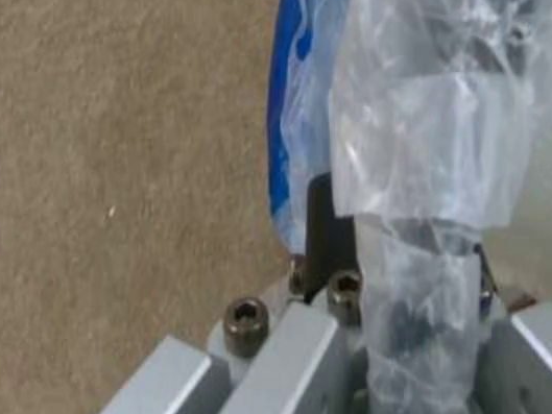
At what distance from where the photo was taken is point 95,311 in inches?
15.32

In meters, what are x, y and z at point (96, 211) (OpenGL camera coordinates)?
(-0.134, -0.002, -0.399)

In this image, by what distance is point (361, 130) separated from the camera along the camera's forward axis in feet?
0.318

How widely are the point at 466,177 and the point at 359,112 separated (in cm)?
2.2

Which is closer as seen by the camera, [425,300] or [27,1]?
[425,300]

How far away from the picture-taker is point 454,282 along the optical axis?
0.294ft

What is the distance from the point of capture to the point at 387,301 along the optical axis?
91 mm

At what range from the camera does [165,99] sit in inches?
16.48

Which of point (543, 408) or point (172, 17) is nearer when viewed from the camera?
point (543, 408)

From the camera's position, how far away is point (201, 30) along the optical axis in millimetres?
431

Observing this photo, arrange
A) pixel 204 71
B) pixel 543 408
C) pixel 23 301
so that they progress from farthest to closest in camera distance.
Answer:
pixel 204 71
pixel 23 301
pixel 543 408

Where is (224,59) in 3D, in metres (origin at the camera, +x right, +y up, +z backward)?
(-0.042, 0.093, -0.430)

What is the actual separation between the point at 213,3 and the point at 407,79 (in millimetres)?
370

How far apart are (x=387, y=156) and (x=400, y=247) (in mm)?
13

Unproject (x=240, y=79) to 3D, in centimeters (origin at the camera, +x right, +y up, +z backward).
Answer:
(-2.9, 8.1, -42.9)

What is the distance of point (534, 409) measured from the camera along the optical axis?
0.081 metres

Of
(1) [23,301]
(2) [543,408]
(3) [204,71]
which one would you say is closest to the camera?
(2) [543,408]

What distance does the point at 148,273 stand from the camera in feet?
1.302

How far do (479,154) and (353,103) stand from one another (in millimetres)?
25

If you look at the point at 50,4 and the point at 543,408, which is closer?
the point at 543,408

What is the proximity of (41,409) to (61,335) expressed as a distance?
0.126 feet

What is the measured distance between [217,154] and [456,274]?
13.38 inches

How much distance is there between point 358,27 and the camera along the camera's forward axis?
3.91 inches
